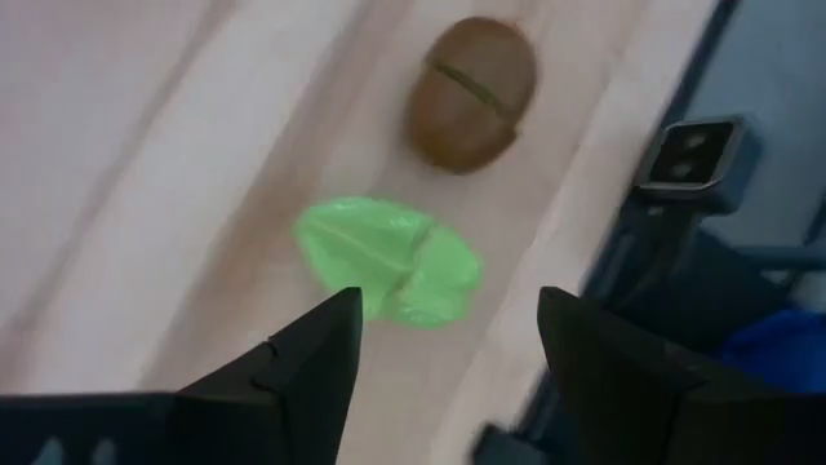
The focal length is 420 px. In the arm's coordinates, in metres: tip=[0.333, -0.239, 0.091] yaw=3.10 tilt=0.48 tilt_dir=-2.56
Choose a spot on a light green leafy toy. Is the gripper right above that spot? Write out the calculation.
Light green leafy toy: at (377, 247)
Spot straight below the gripper: (382, 274)
Error right in the image: about -0.001 m
Error up in the image: about 0.011 m
Image right, in the arm's axes = (cos(yaw), sin(yaw)) = (cos(3.10), sin(3.10)) = (-0.999, 0.042)
Image up, in the arm's axes = (-sin(yaw), cos(yaw)) = (-0.042, -0.999)
Move = error right * image right + error up * image up = -0.001 * (-0.999, 0.042) + 0.011 * (-0.042, -0.999) = (0.001, -0.011) m
New position = tip + move = (0.333, -0.239) + (0.001, -0.011) = (0.334, -0.250) m
Length of the move = sqrt(0.001^2 + (-0.011)^2) = 0.011 m
Lined up (within 0.02 m)? 0.011 < 0.02, so yes
